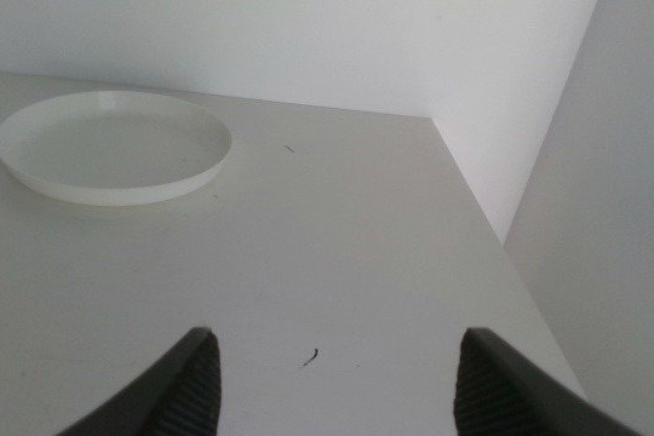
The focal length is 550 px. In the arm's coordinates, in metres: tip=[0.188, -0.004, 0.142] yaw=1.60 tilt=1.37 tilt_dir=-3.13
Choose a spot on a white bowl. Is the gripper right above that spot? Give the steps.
White bowl: pixel (112, 147)
Spot straight below the gripper: below the picture
Error right in the picture: about -0.172 m
Error up in the picture: about 0.360 m
Picture right, in the arm's axes = (cos(yaw), sin(yaw)) = (cos(1.60), sin(1.60)) = (-0.029, 1.000)
Picture up, in the arm's axes = (-sin(yaw), cos(yaw)) = (-1.000, -0.029)
Move = error right * picture right + error up * picture up = -0.172 * (-0.029, 1.000) + 0.360 * (-1.000, -0.029) = (-0.355, -0.182) m
New position = tip + move = (0.188, -0.004) + (-0.355, -0.182) = (-0.167, -0.186) m
Length of the move = sqrt((-0.355)^2 + (-0.182)^2) = 0.399 m
Lined up (within 0.02 m)? 0.399 >= 0.02, so no
